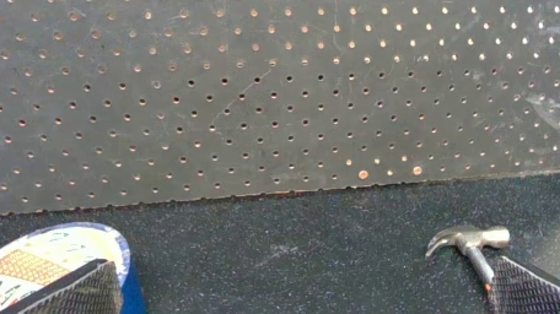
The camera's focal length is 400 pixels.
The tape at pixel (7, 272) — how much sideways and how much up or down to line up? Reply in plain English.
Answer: Aligning the claw with the tape at pixel (7, 272) in the gripper's frame takes 6.7 inches left and 3.9 inches down.
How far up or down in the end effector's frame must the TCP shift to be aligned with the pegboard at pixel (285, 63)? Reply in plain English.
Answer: The up/down move of the end effector in its own frame that lines it up with the pegboard at pixel (285, 63) is 0.9 inches down.
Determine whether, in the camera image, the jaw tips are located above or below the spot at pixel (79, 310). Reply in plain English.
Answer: In the camera image, the jaw tips are above the spot at pixel (79, 310).
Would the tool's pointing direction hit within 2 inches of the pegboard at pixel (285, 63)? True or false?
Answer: true
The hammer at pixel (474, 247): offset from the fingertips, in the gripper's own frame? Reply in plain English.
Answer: The TCP reaches the hammer at pixel (474, 247) after a tool-frame translation of 4.7 inches right, 5.2 inches down and 5.9 inches forward.
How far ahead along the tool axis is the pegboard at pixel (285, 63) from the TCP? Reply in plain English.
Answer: The fingertips would come level with the pegboard at pixel (285, 63) after a forward move of 9.2 inches.
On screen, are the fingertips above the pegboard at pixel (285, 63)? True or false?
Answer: False.
